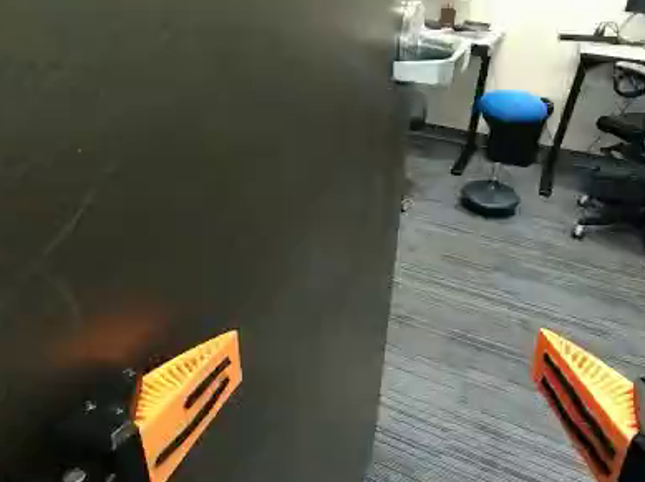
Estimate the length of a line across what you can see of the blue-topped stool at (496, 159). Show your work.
Real span ≈ 60.0 cm
Opposite edges: (478, 212), (520, 91)
Span in pixels = √((520 − 478)² + (212 − 91)²) = 128 px
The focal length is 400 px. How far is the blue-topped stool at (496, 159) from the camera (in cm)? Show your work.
Depth = focal length × real span / span in pixels = 400 × 60.0 / 128 = 187.5 cm
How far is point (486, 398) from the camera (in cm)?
121.7
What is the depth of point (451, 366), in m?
1.306
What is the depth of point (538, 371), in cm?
18.0
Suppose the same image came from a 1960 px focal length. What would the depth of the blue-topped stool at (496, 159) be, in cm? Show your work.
Depth = focal length × real span / span in pixels = 1960 × 60.0 / 128 = 918.8 cm
